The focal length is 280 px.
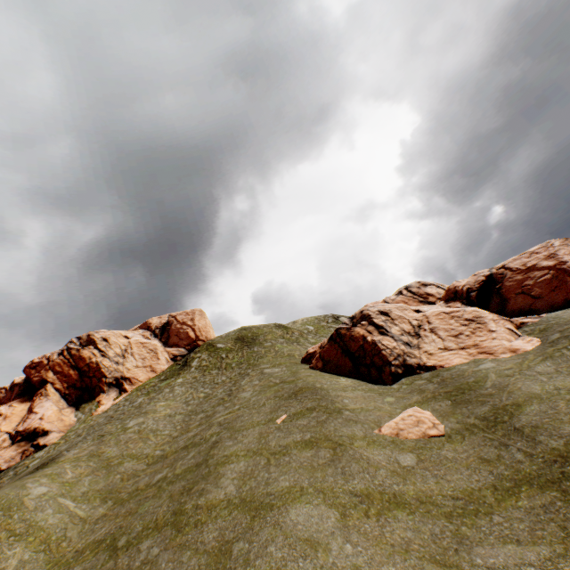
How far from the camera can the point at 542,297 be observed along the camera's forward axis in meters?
20.8

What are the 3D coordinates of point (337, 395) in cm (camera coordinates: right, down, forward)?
(343, 718, 1845)

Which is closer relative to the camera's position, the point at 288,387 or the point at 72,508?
the point at 72,508

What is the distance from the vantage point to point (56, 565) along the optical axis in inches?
455

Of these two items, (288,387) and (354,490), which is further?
(288,387)

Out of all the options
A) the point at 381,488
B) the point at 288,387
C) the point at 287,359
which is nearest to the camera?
the point at 381,488

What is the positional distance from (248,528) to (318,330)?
119ft

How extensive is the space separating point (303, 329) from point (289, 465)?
111 ft

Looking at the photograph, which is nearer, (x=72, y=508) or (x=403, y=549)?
(x=403, y=549)

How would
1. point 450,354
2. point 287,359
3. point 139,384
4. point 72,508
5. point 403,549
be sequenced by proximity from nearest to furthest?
1. point 403,549
2. point 72,508
3. point 450,354
4. point 287,359
5. point 139,384

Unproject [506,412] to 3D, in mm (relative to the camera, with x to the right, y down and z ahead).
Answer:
(9088, 5248, 11703)

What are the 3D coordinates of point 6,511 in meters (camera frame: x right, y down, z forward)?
(-13.41, 10.92, 13.73)

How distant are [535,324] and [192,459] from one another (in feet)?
75.2

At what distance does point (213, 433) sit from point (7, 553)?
31.9 ft

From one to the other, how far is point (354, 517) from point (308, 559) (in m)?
1.96

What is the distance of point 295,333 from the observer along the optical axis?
4341 cm

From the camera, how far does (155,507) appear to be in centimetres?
1281

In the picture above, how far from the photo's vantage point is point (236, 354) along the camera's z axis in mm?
38500

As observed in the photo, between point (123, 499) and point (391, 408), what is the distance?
15.1 meters

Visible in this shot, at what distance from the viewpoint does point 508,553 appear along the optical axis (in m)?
7.11

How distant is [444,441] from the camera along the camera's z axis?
12047 mm

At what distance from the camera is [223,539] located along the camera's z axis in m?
9.44

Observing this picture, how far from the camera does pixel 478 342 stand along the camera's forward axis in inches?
751
